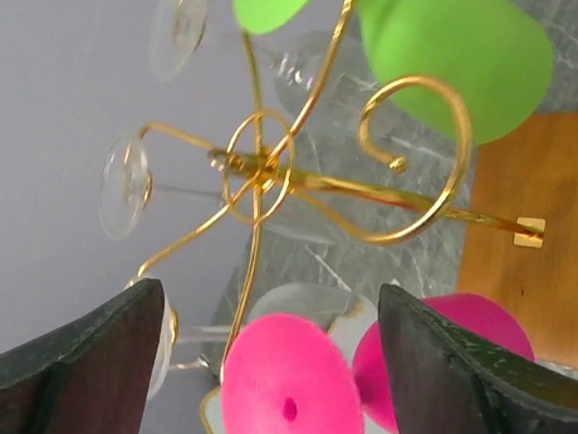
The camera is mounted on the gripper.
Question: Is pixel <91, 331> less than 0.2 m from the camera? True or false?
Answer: True.

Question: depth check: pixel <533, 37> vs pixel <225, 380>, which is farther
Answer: pixel <533, 37>

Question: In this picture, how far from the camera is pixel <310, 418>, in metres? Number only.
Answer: 0.184

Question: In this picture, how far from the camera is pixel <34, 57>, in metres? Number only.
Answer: 0.500

